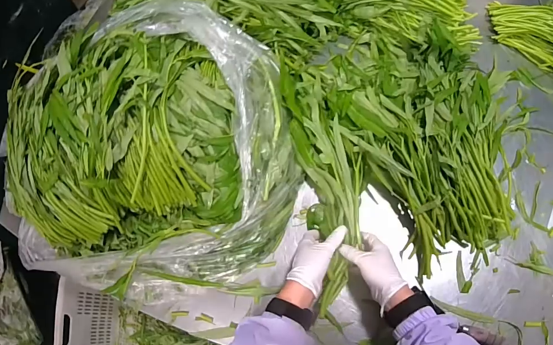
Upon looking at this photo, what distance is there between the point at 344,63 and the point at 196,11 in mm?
318

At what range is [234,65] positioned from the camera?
1.873ft

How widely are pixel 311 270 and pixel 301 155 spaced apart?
211mm

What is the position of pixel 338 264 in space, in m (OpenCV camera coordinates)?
(0.094, 0.145, 0.531)

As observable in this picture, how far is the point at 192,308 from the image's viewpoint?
0.587 m

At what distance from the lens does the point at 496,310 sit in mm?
495

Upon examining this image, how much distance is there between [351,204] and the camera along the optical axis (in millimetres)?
543

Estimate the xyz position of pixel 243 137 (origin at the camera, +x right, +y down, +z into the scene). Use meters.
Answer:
(-0.052, -0.054, 0.542)

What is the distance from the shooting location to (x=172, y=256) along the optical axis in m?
0.559

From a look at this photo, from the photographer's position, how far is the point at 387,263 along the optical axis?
47.7cm

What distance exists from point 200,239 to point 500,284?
52.4cm

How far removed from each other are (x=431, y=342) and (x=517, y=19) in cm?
72.6

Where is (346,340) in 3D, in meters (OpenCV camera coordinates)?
(0.106, 0.283, 0.530)

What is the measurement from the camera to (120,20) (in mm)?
638

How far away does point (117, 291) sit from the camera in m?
0.583

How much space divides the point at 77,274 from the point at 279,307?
0.437m

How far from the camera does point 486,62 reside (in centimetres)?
64.9
